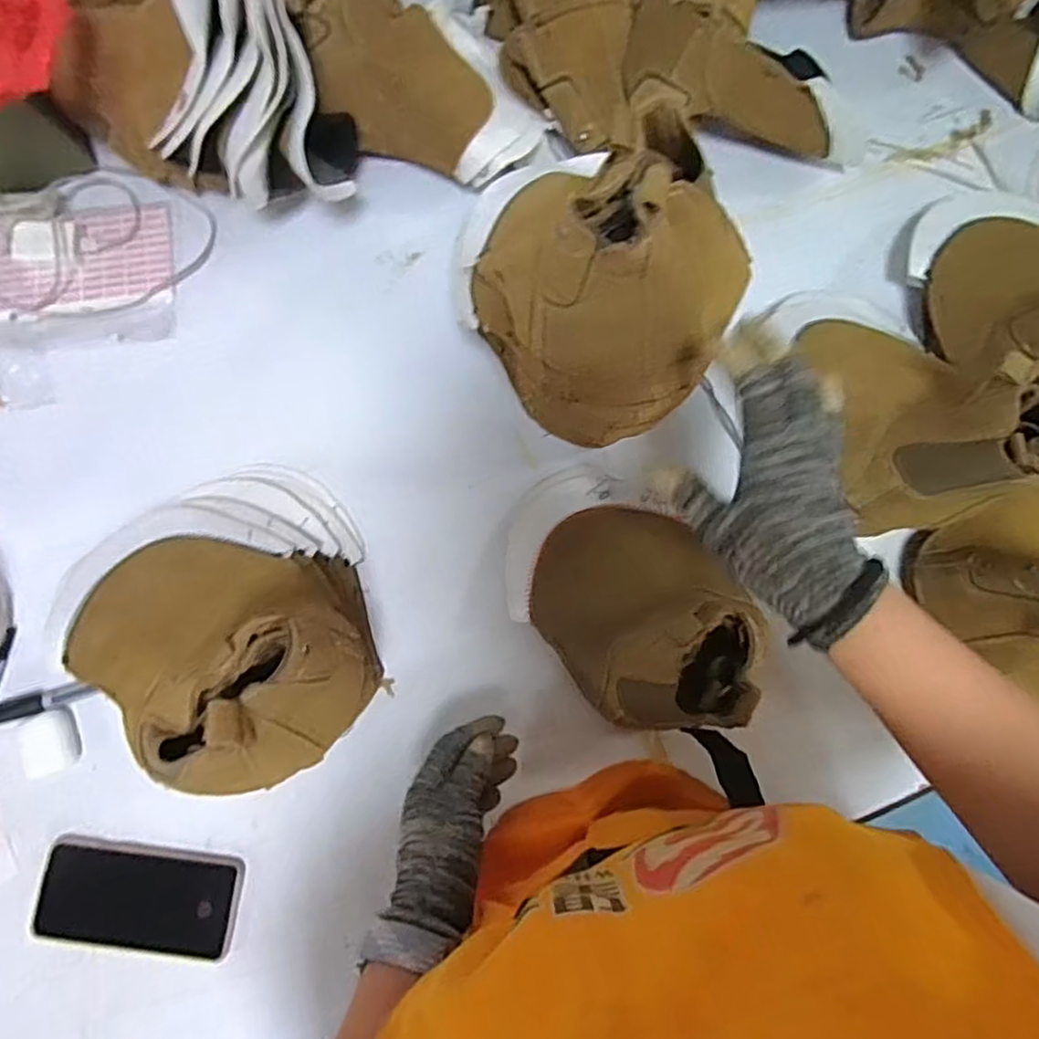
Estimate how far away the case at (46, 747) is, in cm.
60.6
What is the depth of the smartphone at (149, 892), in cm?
58.3
